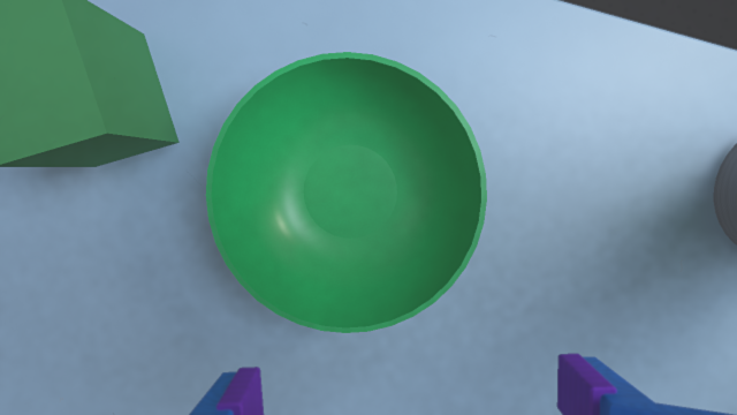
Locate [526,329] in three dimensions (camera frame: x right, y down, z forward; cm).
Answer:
(10.7, 8.2, 27.9)

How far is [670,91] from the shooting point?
264mm

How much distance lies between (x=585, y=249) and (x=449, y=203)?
103 mm

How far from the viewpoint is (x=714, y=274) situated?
10.83 inches

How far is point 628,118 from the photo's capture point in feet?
0.87

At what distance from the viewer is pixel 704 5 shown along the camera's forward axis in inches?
44.55

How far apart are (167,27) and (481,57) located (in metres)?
0.20

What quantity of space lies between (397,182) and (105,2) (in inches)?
8.50

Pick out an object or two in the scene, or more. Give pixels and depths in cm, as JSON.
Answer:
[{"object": "bowl", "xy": [346, 193], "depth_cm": 26.7}, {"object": "block", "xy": [76, 87], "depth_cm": 19.2}]

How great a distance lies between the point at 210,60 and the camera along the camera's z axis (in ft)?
0.86

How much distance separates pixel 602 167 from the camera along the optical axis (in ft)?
0.88

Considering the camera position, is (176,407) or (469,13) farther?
(176,407)

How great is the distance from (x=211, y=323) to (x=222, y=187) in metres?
0.10

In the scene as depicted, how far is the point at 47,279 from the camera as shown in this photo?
277 mm

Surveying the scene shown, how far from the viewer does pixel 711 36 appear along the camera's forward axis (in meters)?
1.14

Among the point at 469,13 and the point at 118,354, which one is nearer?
the point at 469,13

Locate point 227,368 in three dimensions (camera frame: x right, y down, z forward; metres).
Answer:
(-0.096, 0.110, 0.282)

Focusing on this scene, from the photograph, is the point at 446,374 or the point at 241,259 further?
the point at 446,374
